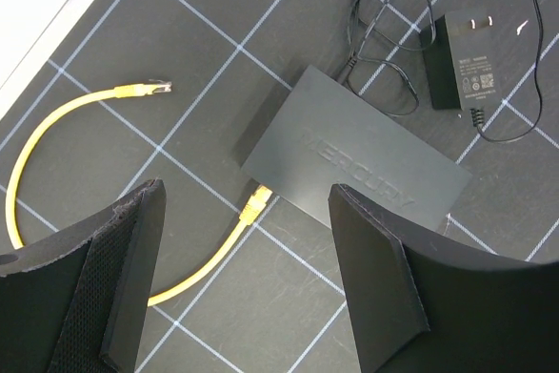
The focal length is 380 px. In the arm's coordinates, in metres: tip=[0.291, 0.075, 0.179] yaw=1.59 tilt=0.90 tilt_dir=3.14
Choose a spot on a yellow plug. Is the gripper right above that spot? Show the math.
Yellow plug: pixel (258, 200)
Going straight down, the gripper lands at: (242, 173)
Offset right in the image ≈ 0.013 m
Offset up in the image ≈ -0.022 m
Image right, in the arm's axes = (cos(yaw), sin(yaw)) = (cos(1.59), sin(1.59)) = (-0.019, 1.000)
Image up, in the arm's axes = (-sin(yaw), cos(yaw)) = (-1.000, -0.019)
Move = offset right · image right + offset up · image up = 0.013 · (-0.019, 1.000) + (-0.022) · (-1.000, -0.019) = (0.022, 0.013) m
New position = tip + move = (0.291, 0.075) + (0.022, 0.013) = (0.313, 0.088) m
Length of the move = √(0.022² + 0.013²) = 0.026 m
Lined up (within 0.02 m)? 0.026 ≥ 0.02, so no
